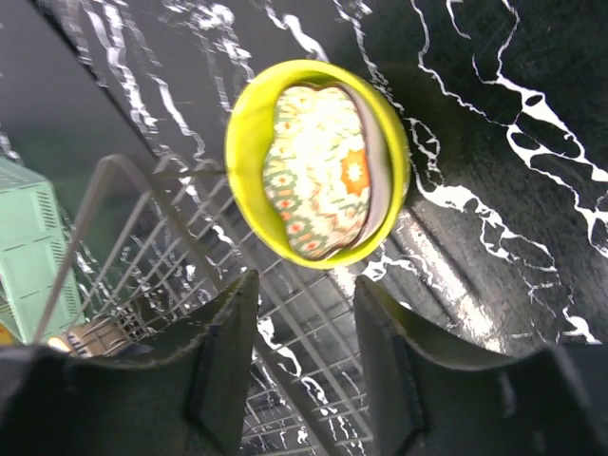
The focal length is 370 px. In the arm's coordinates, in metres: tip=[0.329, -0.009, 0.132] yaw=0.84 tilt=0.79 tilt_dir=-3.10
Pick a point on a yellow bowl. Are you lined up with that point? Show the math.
Yellow bowl: at (250, 132)
Going straight down, the gripper lands at: (365, 240)
Error right in the picture ≈ -0.080 m
Error up in the picture ≈ 0.050 m
Picture right, in the arm's axes = (cos(yaw), sin(yaw)) = (cos(0.84), sin(0.84)) = (0.667, 0.745)
Picture up, in the arm's axes = (-sin(yaw), cos(yaw)) = (-0.745, 0.667)
Move = error right × picture right + error up × picture up = -0.080 × (0.667, 0.745) + 0.050 × (-0.745, 0.667) = (-0.091, -0.026) m
New position = tip + move = (0.329, -0.009) + (-0.091, -0.026) = (0.238, -0.035) m
Length of the move = √((-0.091)² + (-0.026)²) = 0.095 m
Lined up (within 0.02 m)? 0.095 ≥ 0.02, so no
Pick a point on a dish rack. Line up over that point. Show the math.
Dish rack: at (305, 406)
Going straight down, the gripper lands at: (365, 240)
Error right in the picture ≈ -0.092 m
Error up in the picture ≈ -0.217 m
Picture right, in the arm's axes = (cos(yaw), sin(yaw)) = (cos(0.84), sin(0.84)) = (0.667, 0.745)
Picture up, in the arm's axes = (-sin(yaw), cos(yaw)) = (-0.745, 0.667)
Move = error right × picture right + error up × picture up = -0.092 × (0.667, 0.745) + (-0.217) × (-0.745, 0.667) = (0.100, -0.213) m
New position = tip + move = (0.329, -0.009) + (0.100, -0.213) = (0.429, -0.222) m
Length of the move = √(0.100² + (-0.213)²) = 0.235 m
Lined up before the move (within 0.02 m)? 0.235 ≥ 0.02, so no
